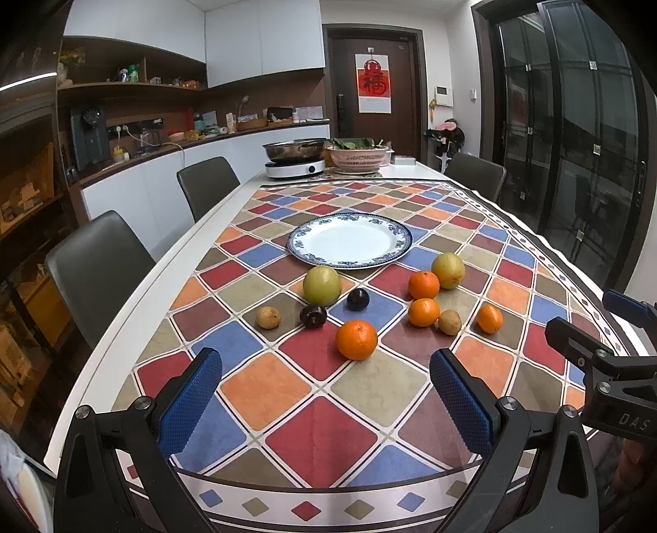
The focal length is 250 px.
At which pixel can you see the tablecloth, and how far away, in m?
(263, 394), 0.212 m

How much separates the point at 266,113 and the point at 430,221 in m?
2.128

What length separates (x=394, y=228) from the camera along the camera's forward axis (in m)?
0.463

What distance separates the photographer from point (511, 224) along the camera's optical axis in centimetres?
50.4

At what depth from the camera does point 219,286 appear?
36.2 centimetres

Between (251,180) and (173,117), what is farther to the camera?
(173,117)

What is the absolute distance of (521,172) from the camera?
4.360 ft

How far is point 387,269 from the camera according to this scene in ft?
1.206

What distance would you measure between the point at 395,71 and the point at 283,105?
1.188 metres

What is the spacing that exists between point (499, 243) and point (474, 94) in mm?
1990

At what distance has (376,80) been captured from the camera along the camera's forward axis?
6.221ft

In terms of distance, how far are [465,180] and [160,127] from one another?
2007 millimetres

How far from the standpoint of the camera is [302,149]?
2.799 feet

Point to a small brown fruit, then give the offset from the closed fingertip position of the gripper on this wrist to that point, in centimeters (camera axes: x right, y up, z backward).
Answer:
(268, 317), offset (-6.3, -0.8, -14.1)

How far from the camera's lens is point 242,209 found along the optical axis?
662mm

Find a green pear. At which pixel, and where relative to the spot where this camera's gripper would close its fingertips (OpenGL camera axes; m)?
[322,285], offset (-0.003, 0.027, -0.162)

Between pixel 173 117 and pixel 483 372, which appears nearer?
pixel 483 372

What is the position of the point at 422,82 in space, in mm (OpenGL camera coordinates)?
(923, 1889, -1743)

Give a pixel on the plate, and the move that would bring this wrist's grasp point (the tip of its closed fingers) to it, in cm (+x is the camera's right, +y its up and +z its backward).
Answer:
(349, 242), offset (4.1, 10.0, -31.2)

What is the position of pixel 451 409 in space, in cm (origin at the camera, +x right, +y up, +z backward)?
(4.9, -5.1, -8.0)

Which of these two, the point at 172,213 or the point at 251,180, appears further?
the point at 172,213
